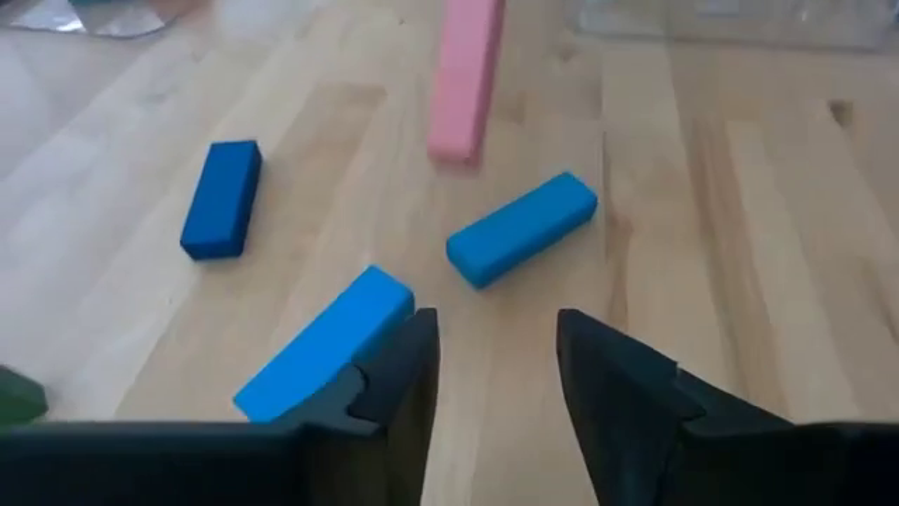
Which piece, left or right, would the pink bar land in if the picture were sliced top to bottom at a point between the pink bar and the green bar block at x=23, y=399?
Right.

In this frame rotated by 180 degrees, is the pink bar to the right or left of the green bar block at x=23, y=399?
Left.

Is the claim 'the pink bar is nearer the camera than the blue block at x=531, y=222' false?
No.

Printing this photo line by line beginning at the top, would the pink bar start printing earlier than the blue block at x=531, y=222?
Yes.

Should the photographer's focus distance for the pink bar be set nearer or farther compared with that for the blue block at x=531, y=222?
Nearer.

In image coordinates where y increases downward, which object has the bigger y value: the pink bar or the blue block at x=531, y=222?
The blue block.

